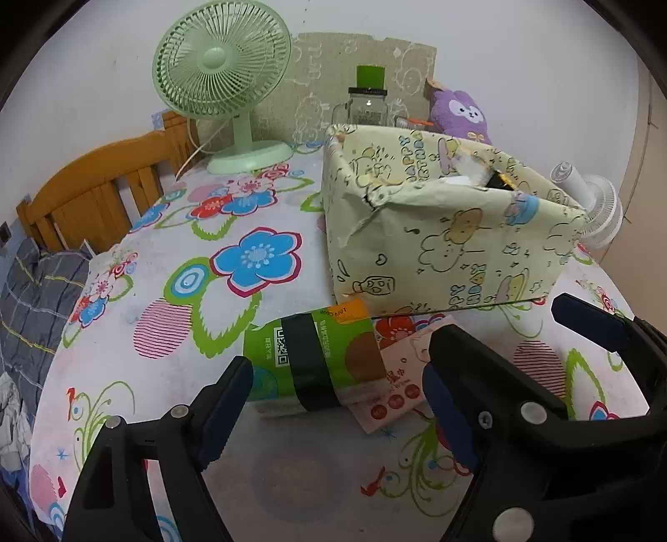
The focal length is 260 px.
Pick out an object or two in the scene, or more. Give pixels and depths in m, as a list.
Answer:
- flowered tablecloth (175, 292): 0.192 m
- green tissue pack (316, 358): 0.123 m

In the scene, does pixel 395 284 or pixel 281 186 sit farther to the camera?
pixel 281 186

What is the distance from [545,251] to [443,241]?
0.098 m

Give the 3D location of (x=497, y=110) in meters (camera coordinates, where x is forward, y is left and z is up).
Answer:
(0.459, -0.438, 0.493)

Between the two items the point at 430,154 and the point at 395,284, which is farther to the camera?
the point at 430,154

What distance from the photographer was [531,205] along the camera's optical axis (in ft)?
0.358

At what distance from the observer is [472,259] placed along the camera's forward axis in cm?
13.8

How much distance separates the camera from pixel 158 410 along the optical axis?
0.397 feet

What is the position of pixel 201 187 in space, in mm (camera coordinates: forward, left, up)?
(357, 222, 172)

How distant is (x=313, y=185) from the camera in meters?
0.337

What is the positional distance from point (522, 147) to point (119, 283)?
0.959 m

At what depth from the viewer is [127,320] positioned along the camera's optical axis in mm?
167

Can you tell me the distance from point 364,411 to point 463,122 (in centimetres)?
56.7

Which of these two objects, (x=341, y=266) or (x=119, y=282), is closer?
(x=341, y=266)

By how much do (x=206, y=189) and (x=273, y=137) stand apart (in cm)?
26.9

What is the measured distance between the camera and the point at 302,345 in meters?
0.129

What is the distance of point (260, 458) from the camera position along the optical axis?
4.34 inches

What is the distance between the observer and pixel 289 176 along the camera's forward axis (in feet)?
1.200
